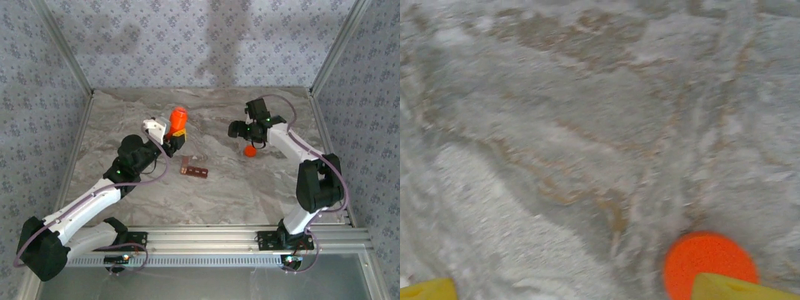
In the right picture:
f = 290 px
Would the gripper still be short of the orange cap seen at (701, 263) after advancing 100 mm in the direction it points?
=> nope
Which side would I find the orange cap seen at (701, 263) on relative to my fingers, left or right?
=> right
